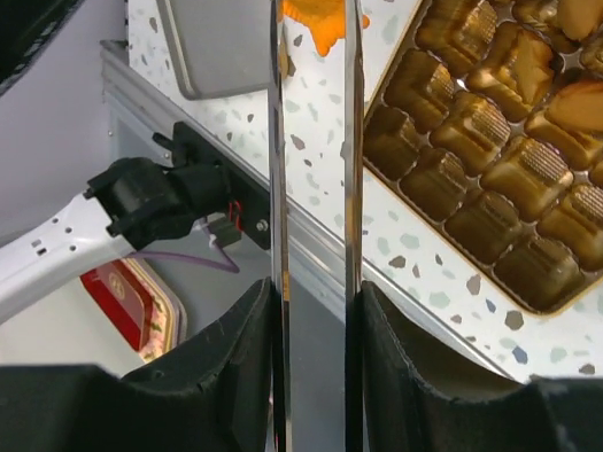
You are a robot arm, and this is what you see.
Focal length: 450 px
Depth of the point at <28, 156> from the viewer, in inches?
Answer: 26.5 inches.
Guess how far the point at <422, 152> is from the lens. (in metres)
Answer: 0.305 metres.
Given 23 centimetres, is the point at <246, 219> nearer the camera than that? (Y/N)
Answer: N.
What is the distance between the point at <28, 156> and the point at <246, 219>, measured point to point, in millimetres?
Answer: 368 millimetres.
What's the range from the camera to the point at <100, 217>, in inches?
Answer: 17.4 inches.
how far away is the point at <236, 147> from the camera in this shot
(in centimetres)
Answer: 52.6 centimetres.
